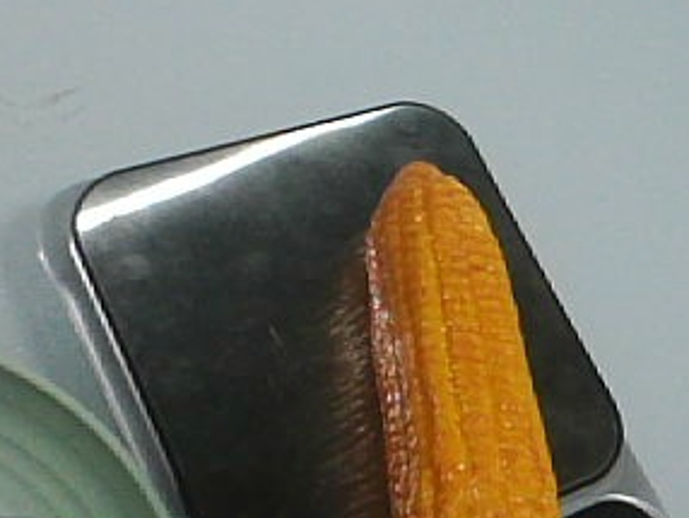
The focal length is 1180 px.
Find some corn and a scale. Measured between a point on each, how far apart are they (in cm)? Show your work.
Corn: pixel (468, 461), depth ≈ 30.0 cm
Scale: pixel (222, 312), depth ≈ 33.6 cm
Difference across the image ≈ 7.8 cm
Depth difference = 33.6 − 30.0 = 3.6 cm
Total distance = √(difference across the image² + depth difference²) = √(7.8² + 3.6²) = 8.6 cm
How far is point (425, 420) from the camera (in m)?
0.31
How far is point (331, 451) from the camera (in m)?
0.33
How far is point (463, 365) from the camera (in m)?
0.31
